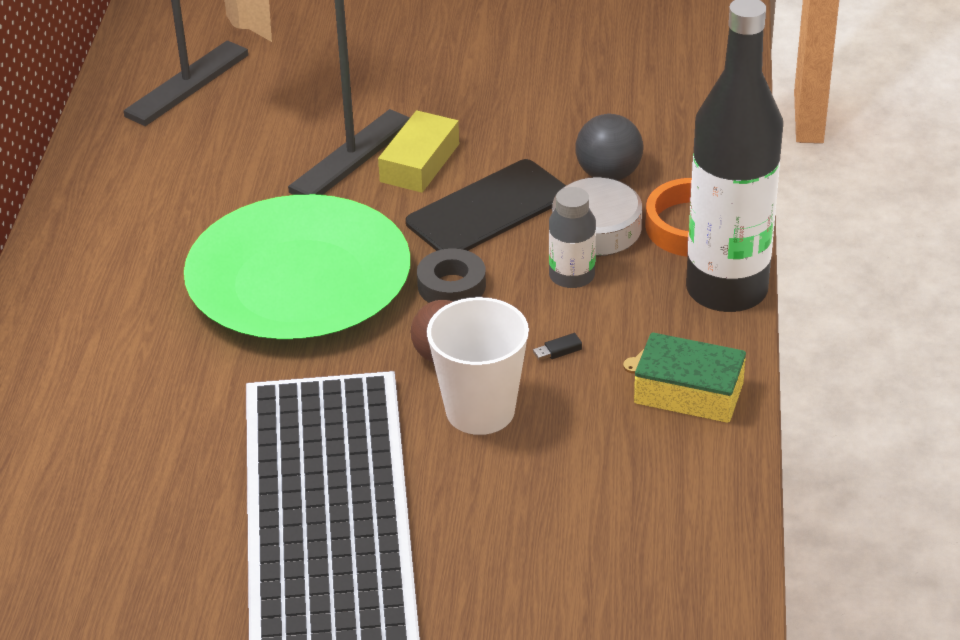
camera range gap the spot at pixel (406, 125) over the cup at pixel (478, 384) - 0.35 meters.
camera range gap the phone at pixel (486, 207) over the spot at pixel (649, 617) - 0.38 meters.
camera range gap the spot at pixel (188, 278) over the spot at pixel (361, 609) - 0.29 meters.
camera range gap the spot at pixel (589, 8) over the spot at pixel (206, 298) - 0.39 meters.
